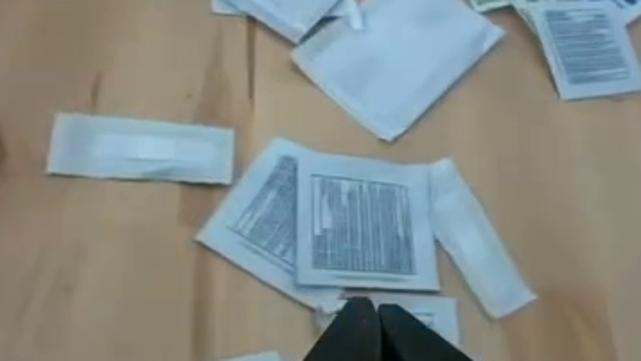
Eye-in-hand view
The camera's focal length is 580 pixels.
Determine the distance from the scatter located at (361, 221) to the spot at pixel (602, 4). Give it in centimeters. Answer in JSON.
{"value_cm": 17}
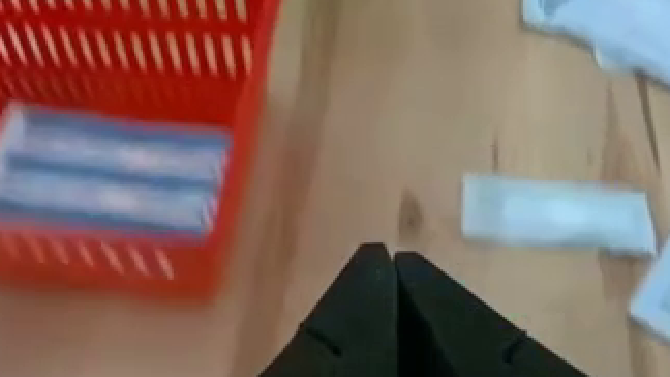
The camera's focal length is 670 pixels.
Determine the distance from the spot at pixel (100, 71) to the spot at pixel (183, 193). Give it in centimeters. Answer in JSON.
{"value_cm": 7}
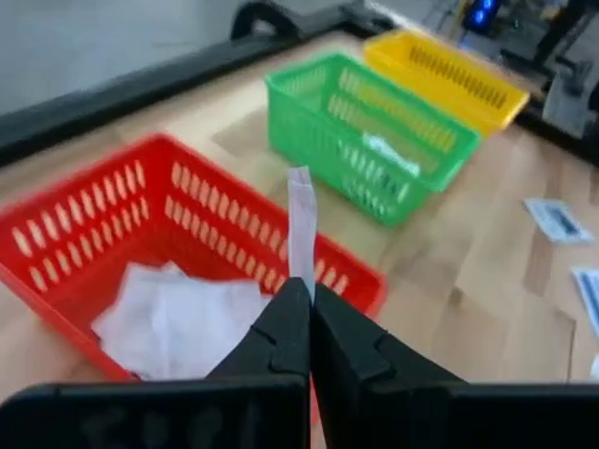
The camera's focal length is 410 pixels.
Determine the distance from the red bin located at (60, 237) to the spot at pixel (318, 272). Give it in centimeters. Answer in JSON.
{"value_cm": 13}
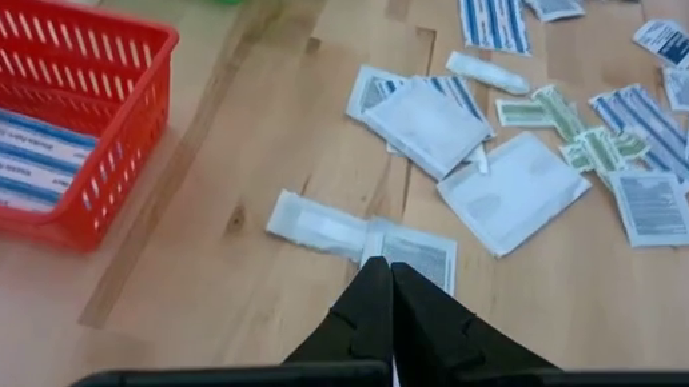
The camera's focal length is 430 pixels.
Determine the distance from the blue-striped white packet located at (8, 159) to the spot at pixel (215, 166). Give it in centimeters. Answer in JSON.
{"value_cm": 10}
